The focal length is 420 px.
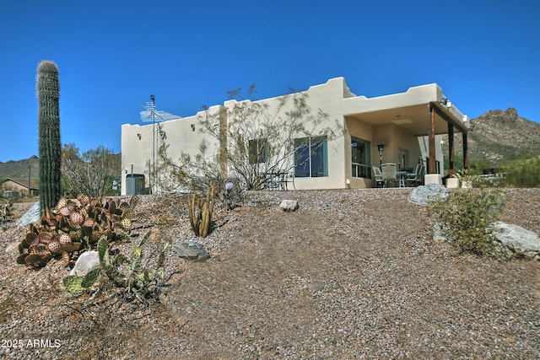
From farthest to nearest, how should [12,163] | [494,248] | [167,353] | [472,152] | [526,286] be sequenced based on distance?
1. [12,163]
2. [472,152]
3. [494,248]
4. [526,286]
5. [167,353]

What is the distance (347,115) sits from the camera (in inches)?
583

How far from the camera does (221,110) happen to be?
16.8m

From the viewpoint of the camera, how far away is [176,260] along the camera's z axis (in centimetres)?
646

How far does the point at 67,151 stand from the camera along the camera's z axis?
688 inches

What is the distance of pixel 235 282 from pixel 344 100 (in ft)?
34.3

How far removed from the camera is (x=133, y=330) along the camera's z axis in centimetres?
470

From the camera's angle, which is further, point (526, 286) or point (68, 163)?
point (68, 163)

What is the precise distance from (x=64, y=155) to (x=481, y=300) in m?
15.9

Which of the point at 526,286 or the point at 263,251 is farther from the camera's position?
the point at 263,251

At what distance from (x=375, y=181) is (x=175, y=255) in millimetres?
11844

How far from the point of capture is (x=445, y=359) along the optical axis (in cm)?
378

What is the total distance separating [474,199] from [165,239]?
525 centimetres

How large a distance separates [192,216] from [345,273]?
306 cm

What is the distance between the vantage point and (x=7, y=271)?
7.10m

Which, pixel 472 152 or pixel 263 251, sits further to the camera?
pixel 472 152

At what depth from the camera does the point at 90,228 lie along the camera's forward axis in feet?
23.2

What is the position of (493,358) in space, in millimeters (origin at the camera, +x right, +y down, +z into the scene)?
(1989, 1594, 3760)

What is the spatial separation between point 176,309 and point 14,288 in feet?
9.68

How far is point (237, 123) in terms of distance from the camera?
1636 centimetres

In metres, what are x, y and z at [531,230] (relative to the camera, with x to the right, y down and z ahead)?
(4.26, 0.82, 6.87)

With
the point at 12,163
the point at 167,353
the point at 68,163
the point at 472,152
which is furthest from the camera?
the point at 12,163

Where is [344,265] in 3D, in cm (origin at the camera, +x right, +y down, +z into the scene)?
(107, 123, 605)
